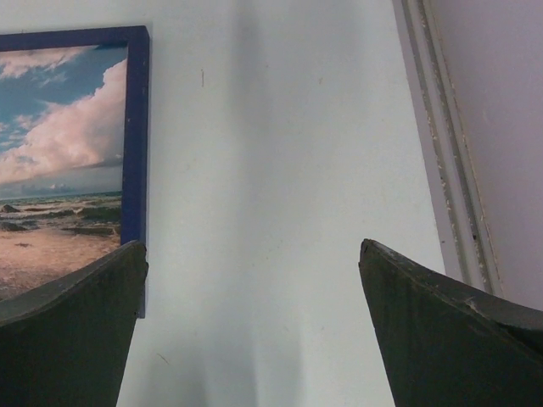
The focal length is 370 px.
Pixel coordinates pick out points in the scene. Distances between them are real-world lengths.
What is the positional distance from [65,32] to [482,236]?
54.7 cm

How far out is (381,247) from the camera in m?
0.132

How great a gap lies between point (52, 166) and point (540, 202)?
0.487m

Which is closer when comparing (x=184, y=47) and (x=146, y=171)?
(x=146, y=171)

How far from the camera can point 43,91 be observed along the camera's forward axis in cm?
40.5

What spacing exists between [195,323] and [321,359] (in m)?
0.123

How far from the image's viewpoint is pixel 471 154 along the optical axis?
441mm

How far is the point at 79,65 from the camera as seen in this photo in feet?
1.368

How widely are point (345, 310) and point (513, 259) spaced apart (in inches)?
7.37

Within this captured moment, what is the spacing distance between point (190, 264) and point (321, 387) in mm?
169

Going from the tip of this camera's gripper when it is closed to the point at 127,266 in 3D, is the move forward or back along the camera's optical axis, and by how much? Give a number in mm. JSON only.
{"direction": "back", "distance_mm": 26}

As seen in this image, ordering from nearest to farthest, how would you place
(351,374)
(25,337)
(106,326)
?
(25,337) < (106,326) < (351,374)

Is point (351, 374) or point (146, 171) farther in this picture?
point (146, 171)

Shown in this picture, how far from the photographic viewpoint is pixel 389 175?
39.9 centimetres

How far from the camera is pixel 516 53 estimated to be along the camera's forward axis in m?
0.364

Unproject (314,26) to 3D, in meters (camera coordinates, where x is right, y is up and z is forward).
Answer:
(0.052, 0.219, 0.453)

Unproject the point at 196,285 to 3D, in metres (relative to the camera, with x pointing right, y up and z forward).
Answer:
(-0.074, -0.081, 0.355)

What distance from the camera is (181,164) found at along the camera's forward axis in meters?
0.392

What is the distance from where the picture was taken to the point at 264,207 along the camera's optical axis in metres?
0.382

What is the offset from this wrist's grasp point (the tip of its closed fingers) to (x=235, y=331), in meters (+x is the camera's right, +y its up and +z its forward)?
(-0.027, -0.104, 0.195)

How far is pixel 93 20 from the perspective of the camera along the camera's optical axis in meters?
0.442

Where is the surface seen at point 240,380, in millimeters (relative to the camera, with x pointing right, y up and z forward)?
(-29, -163, 332)

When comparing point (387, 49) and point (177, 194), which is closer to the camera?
point (177, 194)

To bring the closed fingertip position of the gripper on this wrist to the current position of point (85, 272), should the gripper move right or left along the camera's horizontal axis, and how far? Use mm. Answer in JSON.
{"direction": "left", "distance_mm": 46}

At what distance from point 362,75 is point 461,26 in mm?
132

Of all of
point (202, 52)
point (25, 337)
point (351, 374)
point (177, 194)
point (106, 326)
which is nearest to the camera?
point (25, 337)

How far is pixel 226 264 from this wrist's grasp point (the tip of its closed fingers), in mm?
221
